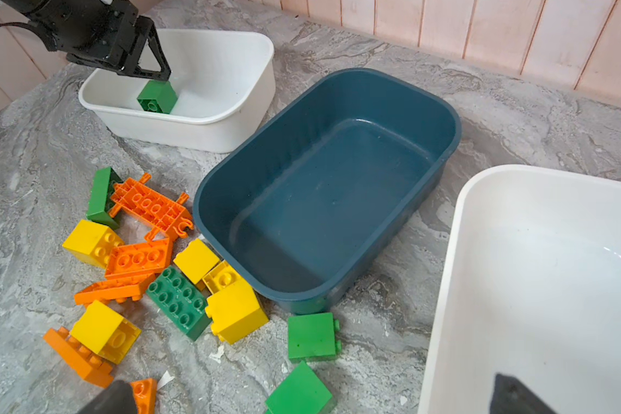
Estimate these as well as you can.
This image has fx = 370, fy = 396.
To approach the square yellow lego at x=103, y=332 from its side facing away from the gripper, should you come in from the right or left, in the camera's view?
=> left
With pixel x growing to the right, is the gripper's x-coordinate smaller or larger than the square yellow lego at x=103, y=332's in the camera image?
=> larger
